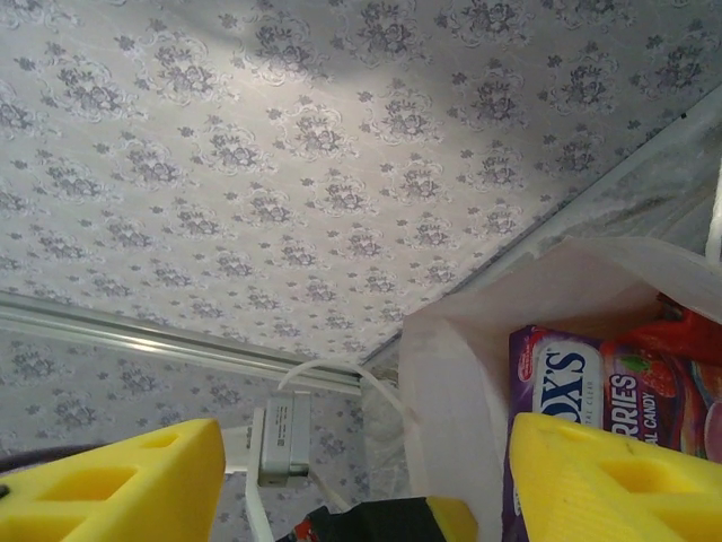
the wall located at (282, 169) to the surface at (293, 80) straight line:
4 in
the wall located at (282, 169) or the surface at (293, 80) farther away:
the wall located at (282, 169)
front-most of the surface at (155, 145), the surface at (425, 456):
the surface at (425, 456)
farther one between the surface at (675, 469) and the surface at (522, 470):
the surface at (522, 470)
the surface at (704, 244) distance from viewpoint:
15 in
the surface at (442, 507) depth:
8 in
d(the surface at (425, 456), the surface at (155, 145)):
15 in
